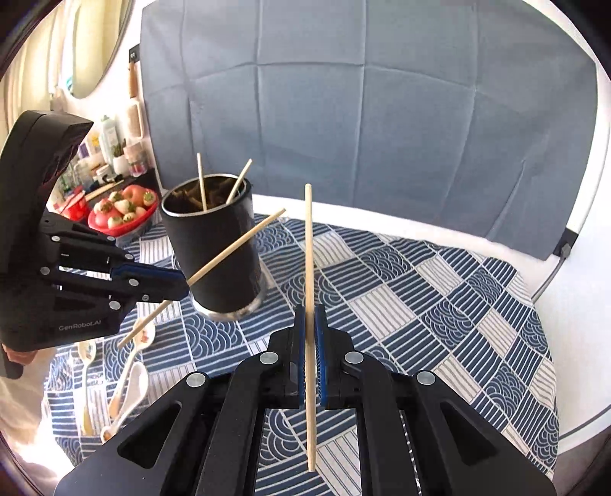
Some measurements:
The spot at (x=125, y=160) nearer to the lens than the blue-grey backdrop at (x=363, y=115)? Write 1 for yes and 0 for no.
0
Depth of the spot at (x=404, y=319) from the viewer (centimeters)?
29.9 centimeters.
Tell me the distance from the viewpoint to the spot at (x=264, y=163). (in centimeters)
49.0 centimeters.
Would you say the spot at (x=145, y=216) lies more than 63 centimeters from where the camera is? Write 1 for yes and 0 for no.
0
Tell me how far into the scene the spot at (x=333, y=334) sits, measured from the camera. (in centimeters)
9.9 centimeters.
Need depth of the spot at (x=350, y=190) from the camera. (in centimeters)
47.7 centimeters.
